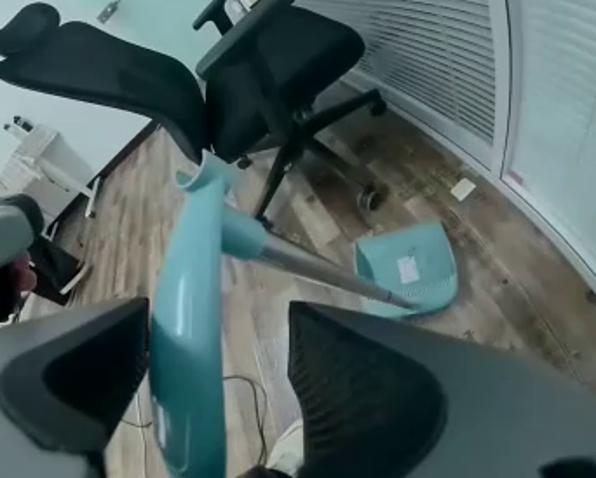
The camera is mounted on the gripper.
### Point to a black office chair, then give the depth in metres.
(255,79), 0.46 meters

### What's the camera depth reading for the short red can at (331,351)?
This photo doesn't show any short red can.

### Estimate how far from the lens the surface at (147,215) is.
I'd say 1.41 meters.

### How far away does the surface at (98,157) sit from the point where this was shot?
The camera is 1.92 meters from the surface at (98,157).

